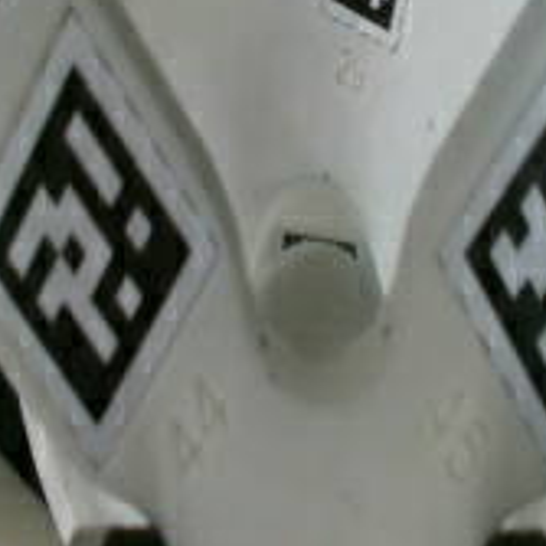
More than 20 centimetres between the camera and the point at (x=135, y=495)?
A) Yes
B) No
B
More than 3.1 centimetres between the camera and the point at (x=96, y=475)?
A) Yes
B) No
A
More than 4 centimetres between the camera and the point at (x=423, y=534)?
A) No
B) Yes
B
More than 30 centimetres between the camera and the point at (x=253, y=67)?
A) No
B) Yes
A
